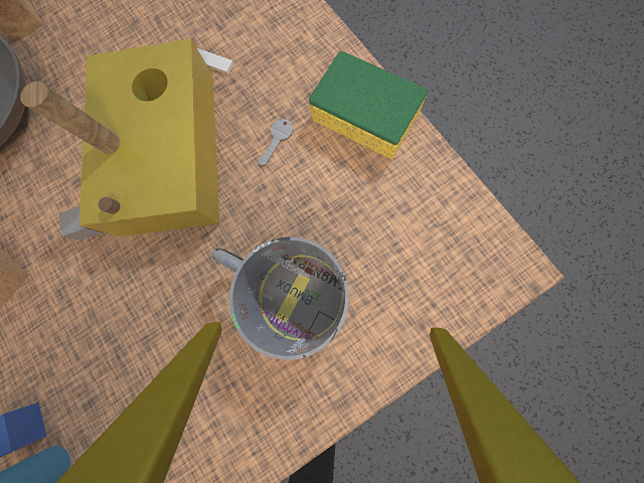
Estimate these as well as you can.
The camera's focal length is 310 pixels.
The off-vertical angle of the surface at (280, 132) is 90°.
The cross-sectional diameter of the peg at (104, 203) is 12 millimetres.
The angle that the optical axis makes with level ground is 78°.
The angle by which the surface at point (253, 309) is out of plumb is 4°.
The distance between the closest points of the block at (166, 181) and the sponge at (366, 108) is 100 millimetres.
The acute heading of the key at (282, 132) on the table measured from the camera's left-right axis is 52°.
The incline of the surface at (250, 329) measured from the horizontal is 89°.
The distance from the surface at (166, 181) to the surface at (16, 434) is 238 millimetres.
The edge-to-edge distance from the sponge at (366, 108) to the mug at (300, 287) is 112 millimetres.
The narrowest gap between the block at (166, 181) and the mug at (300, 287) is 35 millimetres.
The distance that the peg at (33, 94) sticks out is 66 millimetres.
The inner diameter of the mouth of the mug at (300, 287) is 78 millimetres.
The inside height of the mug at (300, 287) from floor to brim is 61 millimetres.
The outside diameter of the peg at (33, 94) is 19 millimetres.
